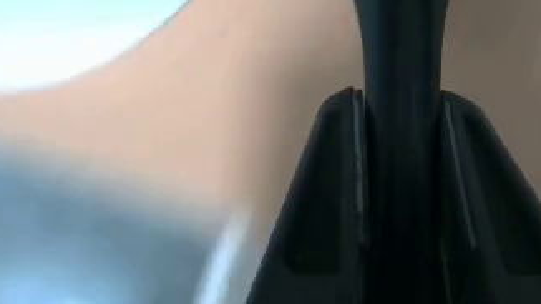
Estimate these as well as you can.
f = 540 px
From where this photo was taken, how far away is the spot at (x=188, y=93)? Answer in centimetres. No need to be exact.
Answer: That's 20 centimeters.
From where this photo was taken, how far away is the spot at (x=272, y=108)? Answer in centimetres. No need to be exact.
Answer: That's 19 centimeters.
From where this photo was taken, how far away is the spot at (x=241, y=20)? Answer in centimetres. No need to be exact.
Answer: That's 20 centimeters.
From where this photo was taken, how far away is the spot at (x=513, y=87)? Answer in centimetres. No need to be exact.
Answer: That's 17 centimeters.
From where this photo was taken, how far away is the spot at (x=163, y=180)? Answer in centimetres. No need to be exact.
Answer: That's 20 centimeters.
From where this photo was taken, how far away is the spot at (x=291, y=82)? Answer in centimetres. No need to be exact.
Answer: That's 19 centimeters.
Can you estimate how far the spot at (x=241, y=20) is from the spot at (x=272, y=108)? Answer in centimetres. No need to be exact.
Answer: The distance is about 4 centimeters.
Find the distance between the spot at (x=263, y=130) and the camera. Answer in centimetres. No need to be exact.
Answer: It's about 19 centimeters away.
